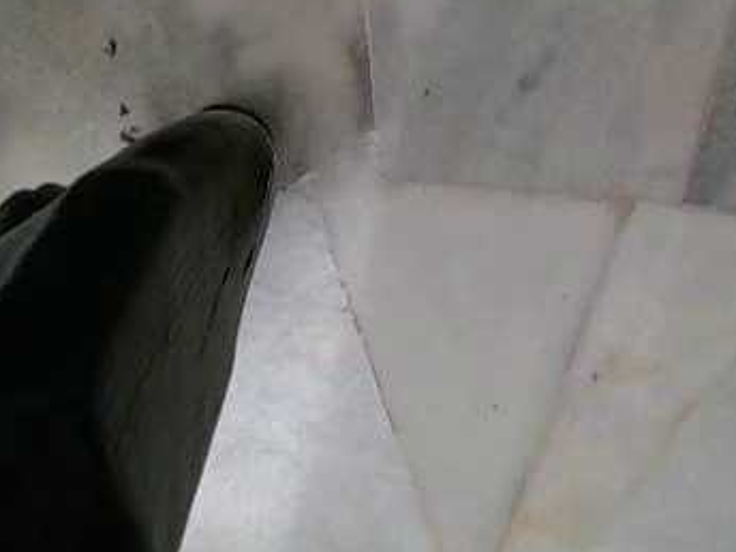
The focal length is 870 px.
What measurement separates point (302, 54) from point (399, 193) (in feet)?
0.40

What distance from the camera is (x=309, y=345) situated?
678mm

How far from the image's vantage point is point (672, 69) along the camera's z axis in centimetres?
61.1

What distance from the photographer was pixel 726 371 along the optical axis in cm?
68.4

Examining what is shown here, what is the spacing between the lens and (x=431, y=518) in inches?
28.35

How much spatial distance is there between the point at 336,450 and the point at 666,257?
0.30 meters

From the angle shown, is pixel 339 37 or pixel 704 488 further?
pixel 704 488

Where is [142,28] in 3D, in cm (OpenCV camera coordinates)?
(-15.7, -17.3, 60.5)

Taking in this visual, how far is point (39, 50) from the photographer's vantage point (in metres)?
0.61

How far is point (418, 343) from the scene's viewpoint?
676 mm

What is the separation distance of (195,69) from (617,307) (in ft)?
1.19

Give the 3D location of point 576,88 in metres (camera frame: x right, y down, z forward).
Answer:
(0.153, -0.137, 0.617)

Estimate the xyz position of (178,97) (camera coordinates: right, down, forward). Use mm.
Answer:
(-134, -128, 621)

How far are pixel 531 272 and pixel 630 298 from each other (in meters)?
0.08

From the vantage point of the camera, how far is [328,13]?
1.978 ft

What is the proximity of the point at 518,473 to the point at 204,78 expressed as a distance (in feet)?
1.29

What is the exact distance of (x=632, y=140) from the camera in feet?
2.06

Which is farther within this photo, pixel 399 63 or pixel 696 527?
pixel 696 527

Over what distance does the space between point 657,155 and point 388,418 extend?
29.0cm

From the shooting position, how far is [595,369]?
68.3 cm
